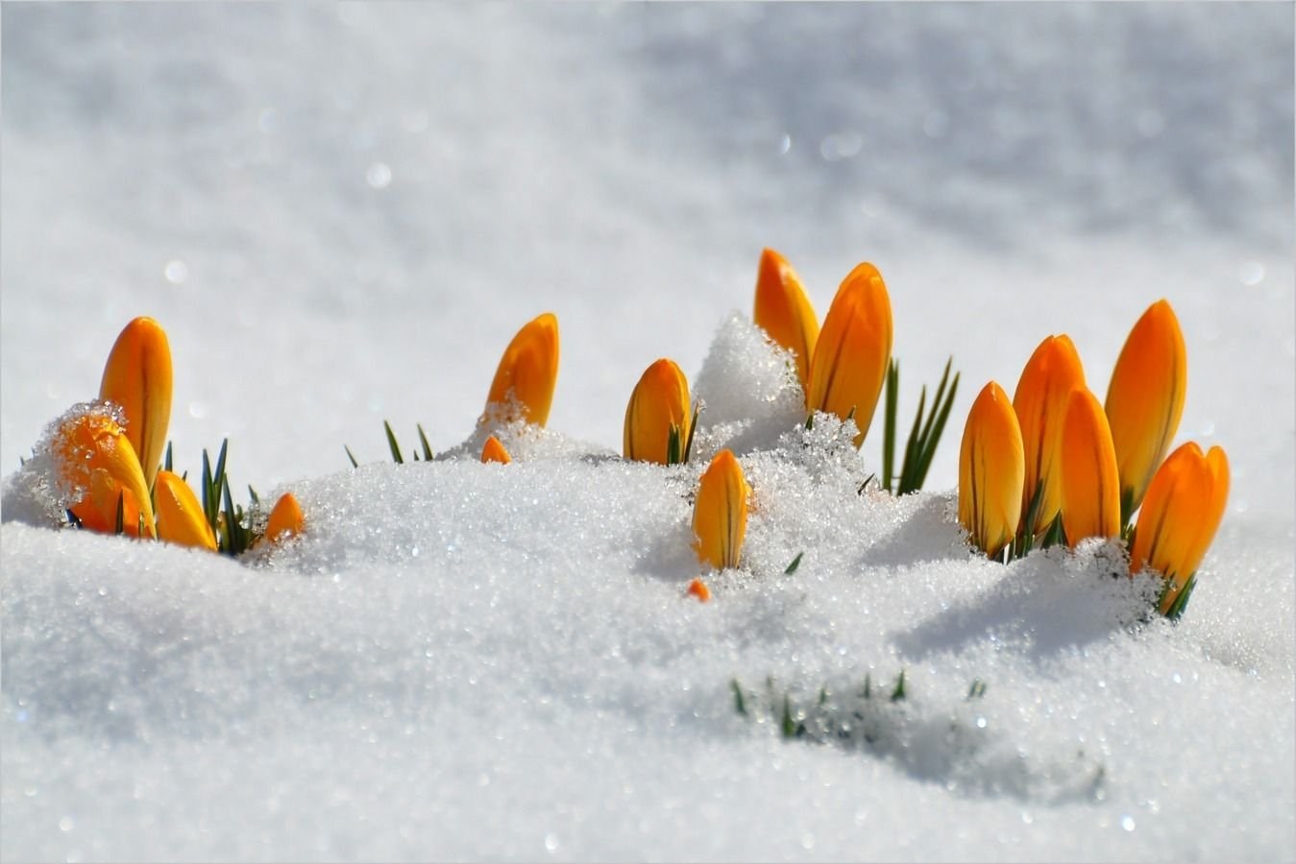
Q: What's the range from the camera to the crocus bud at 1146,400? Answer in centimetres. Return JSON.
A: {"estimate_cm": 38.8}
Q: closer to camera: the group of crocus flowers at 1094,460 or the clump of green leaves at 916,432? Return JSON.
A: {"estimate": "group of crocus flowers"}
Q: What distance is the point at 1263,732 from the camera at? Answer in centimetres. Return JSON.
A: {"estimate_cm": 35.5}
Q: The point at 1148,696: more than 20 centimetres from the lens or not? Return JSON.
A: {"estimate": true}
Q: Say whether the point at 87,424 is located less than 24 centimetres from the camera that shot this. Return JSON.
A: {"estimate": false}
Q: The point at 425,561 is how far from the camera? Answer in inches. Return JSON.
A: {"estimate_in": 14.9}
